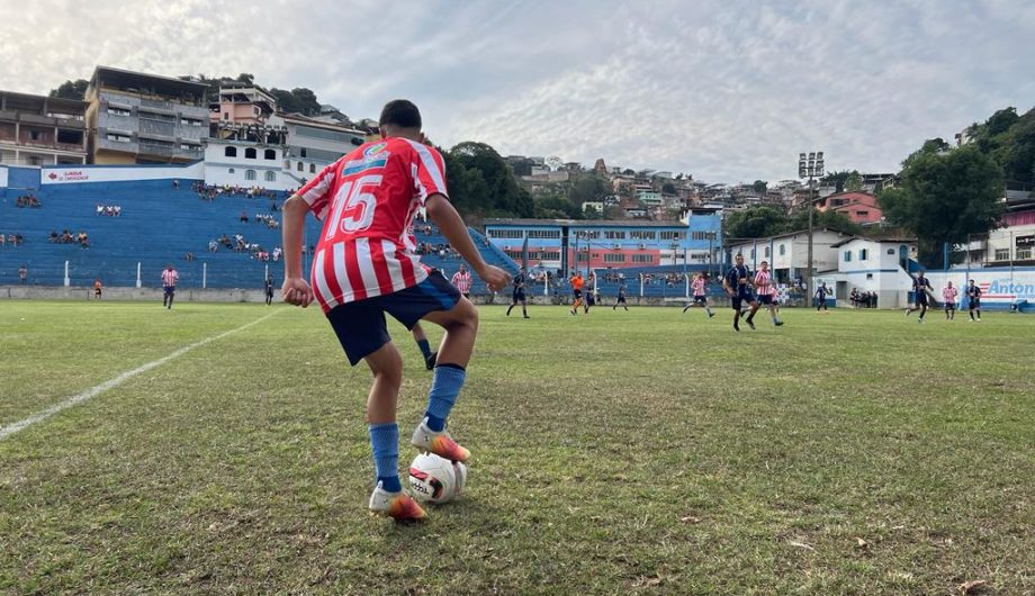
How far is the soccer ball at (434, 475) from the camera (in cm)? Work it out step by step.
Endpoints: (407, 478), (467, 478)
Real span ≈ 29.1 cm
Apparent span = 467 - 407 = 60 px
Focal length ≈ 650 px
Distance from the camera = focal length · real span / apparent span = 650 · 29.1 / 60 = 315.2 cm
